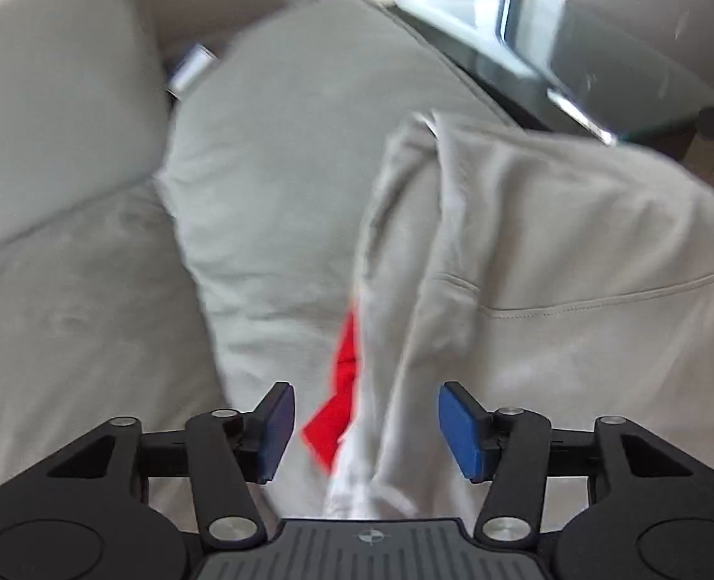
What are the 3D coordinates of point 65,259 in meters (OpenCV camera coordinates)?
(-0.289, -0.027, 0.394)

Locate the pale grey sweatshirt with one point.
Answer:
(555,290)

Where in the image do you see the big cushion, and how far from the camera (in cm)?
[291, 192], 33.6 cm

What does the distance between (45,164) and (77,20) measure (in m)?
0.166

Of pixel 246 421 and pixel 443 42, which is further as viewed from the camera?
pixel 443 42

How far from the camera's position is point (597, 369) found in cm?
17.0

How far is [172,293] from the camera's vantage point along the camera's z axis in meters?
0.378

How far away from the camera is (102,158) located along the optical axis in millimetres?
452

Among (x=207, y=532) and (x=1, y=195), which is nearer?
(x=207, y=532)

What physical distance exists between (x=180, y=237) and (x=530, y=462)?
1.200 ft

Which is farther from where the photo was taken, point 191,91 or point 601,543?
point 191,91

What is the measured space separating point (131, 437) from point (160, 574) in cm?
4.2

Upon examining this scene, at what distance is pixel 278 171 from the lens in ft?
1.154

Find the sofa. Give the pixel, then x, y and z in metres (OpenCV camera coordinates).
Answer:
(20, 316), at (-0.314, 0.028, 0.350)

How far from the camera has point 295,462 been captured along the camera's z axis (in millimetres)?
250

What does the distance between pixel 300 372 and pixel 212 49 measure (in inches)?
17.55

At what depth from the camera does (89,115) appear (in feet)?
1.397

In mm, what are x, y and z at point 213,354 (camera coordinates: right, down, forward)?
(-111, 50, 344)

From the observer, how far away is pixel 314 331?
279 millimetres

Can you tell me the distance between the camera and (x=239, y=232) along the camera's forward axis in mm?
340
